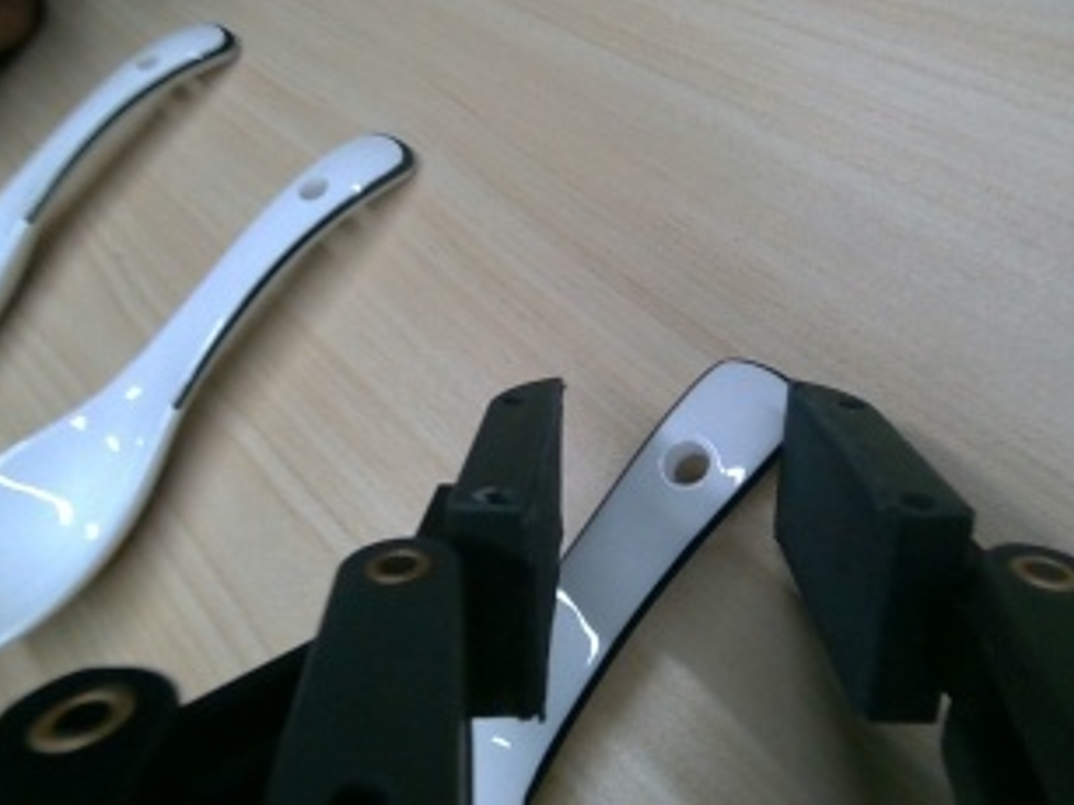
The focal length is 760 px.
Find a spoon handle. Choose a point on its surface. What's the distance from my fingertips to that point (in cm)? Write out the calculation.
Where the fingertips would meet: at (657, 429), depth ≈ 11.2 cm
Spoon handle: at (369, 166), depth ≈ 15.5 cm
Ahead = object depth - fingertip depth = 15.5 - 11.2 = 4.3 cm
Right of the fingertips ≈ -5.5 cm
Down from the fingertips ≈ -5.1 cm
Total distance = sqrt(ahead^2 + right^2 + down^2) = sqrt(4.3^2 + (-5.5)^2 + (-5.1)^2) = 8.6 cm
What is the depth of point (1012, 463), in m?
0.10
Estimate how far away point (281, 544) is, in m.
0.14
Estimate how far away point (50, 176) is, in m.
0.18
